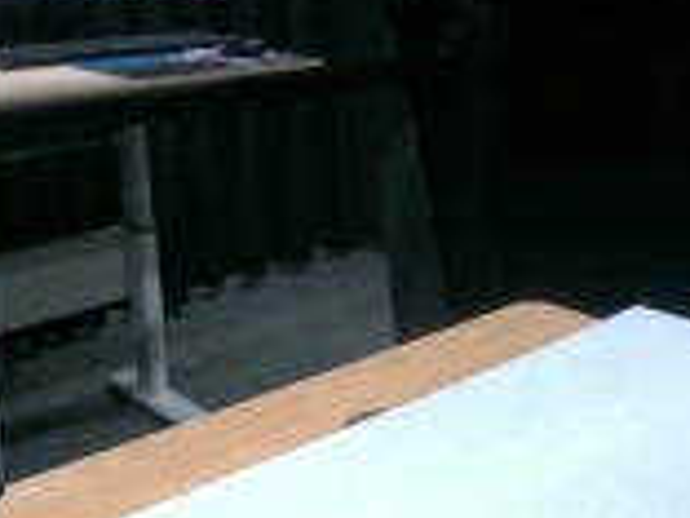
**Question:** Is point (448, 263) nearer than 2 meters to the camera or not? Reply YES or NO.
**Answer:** YES

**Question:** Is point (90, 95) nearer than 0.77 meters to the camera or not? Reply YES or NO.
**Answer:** NO

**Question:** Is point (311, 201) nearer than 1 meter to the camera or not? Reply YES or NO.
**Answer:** NO

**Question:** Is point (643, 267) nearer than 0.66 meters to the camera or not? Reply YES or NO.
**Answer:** NO

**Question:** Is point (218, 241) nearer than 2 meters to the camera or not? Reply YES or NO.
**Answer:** NO

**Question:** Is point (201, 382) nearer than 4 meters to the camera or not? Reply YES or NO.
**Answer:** YES

